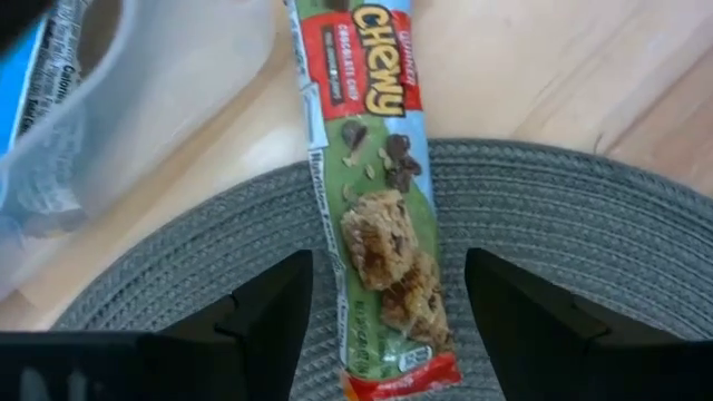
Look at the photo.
The image puts the spot at (349, 284) at a depth of 10.7 cm.
A straight line from the spot at (657, 97) to the spot at (80, 129) would be 18.7 cm long.
Along the camera's viewing axis, the spot at (657, 97) is 12.0 cm out.
